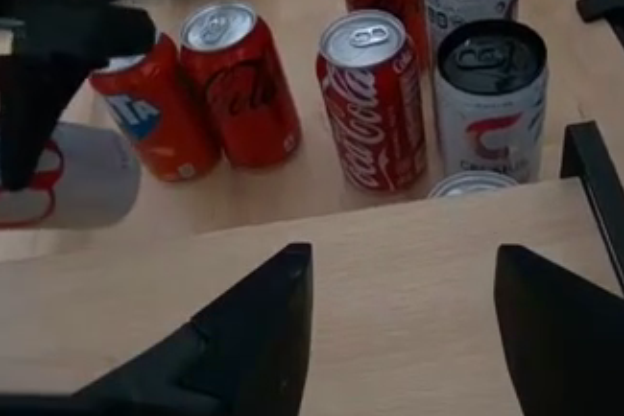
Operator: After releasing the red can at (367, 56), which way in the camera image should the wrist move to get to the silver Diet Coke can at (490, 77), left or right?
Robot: right
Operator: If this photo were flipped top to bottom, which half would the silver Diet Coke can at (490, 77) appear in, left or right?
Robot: right
